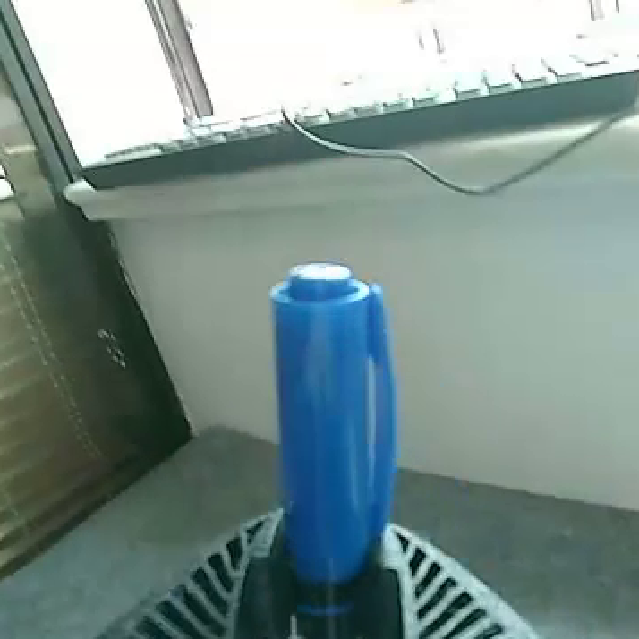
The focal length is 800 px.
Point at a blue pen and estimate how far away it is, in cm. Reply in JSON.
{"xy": [332, 349], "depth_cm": 10.2}
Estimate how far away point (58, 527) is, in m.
0.778
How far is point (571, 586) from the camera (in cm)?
51.7
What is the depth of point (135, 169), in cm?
61.5
